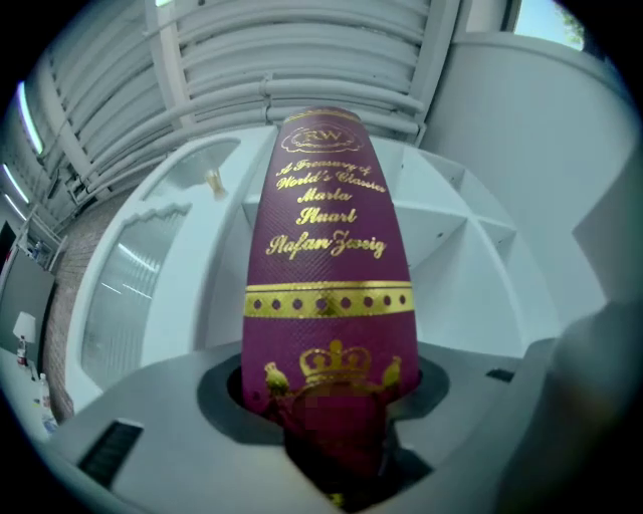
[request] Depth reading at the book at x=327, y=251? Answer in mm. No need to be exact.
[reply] 57
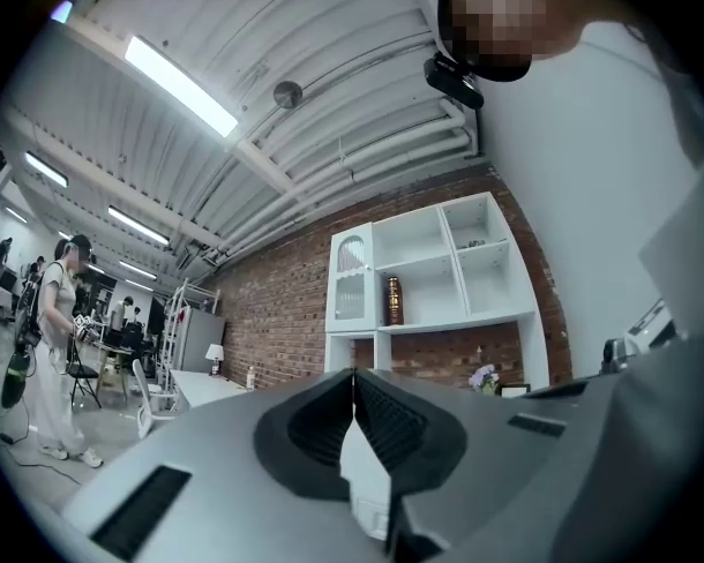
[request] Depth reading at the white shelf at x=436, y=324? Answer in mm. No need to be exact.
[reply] 685
